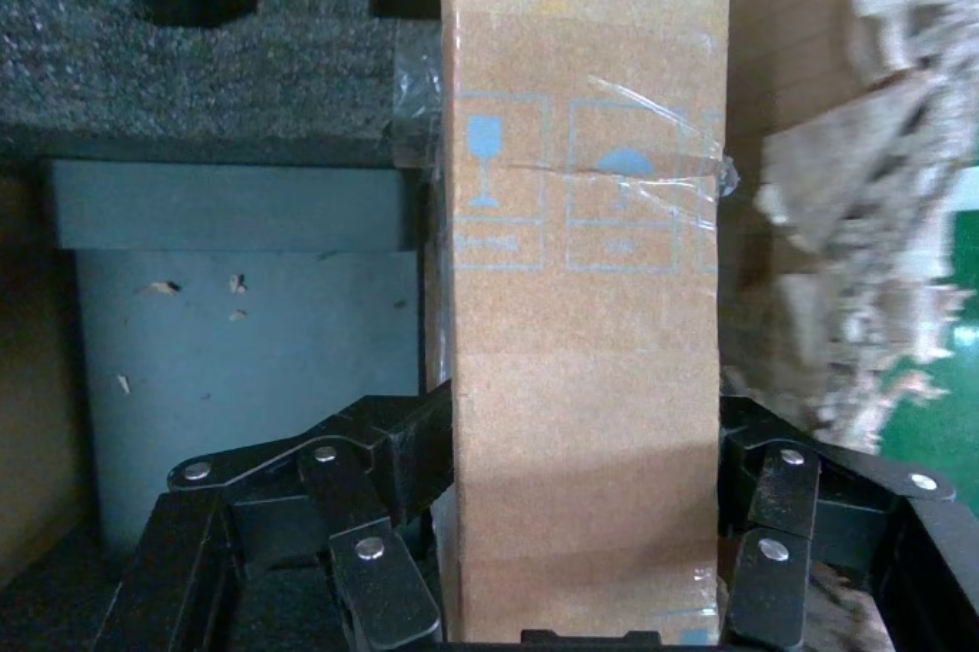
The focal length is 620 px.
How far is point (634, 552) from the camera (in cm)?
12.4
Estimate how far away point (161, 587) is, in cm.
7.9
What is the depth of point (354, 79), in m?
0.237
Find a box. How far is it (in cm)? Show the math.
Location: (577, 330)
Edge pixels: (453, 321), (715, 321)
Apparent span = 715 − 453 = 262 px
Physical span ≈ 5.2 cm
Depth = focal length × physical span / apparent span = 620 × 5.2 / 262 = 12.3 cm
